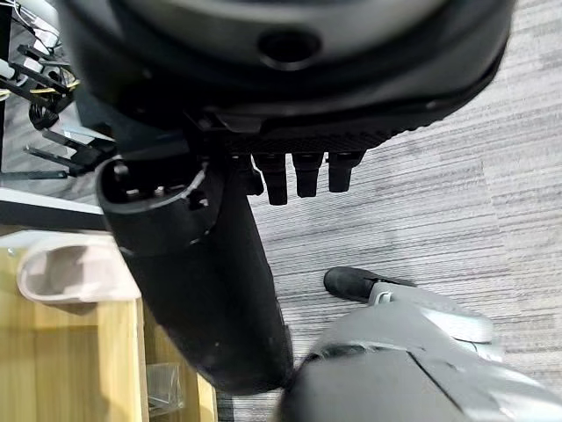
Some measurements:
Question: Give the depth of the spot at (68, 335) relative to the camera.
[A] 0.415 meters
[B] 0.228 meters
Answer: [A]

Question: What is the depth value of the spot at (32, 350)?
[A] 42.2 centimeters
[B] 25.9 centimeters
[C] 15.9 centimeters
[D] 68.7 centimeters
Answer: [A]

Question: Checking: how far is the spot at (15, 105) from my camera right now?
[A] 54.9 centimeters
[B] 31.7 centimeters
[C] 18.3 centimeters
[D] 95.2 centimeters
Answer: [D]

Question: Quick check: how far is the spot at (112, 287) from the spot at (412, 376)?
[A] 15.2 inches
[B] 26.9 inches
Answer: [A]

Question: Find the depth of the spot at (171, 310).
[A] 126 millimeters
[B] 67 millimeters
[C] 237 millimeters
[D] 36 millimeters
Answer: [B]

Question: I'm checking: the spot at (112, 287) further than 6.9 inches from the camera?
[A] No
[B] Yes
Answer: [B]

